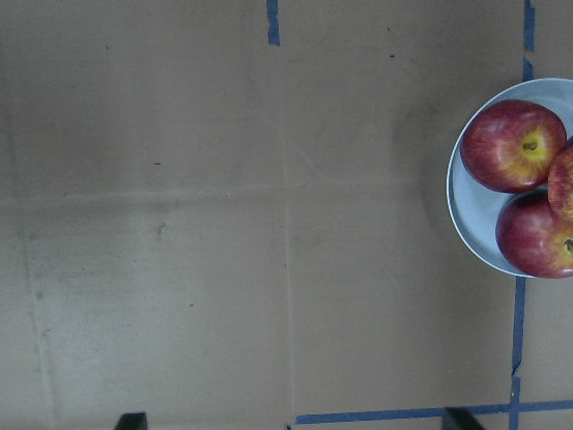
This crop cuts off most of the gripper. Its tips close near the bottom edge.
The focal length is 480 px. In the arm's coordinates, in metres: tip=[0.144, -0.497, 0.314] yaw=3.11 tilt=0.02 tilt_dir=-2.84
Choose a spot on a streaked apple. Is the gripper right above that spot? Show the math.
Streaked apple: at (513, 140)
Spot straight below the gripper: (264, 277)
Gap right in the image ≈ 0.200 m
Gap up in the image ≈ 0.120 m
Image right, in the arm's axes = (cos(yaw), sin(yaw)) = (cos(3.11), sin(3.11)) = (-1.000, 0.032)
Image up, in the arm's axes = (-sin(yaw), cos(yaw)) = (-0.032, -1.000)
Move = gap right * image right + gap up * image up = 0.200 * (-1.000, 0.032) + 0.120 * (-0.032, -1.000) = (-0.204, -0.114) m
New position = tip + move = (0.144, -0.497) + (-0.204, -0.114) = (-0.060, -0.611) m
Distance to move = sqrt((-0.204)^2 + (-0.114)^2) = 0.234 m
Lined up (within 0.02 m)? 0.234 >= 0.02, so no
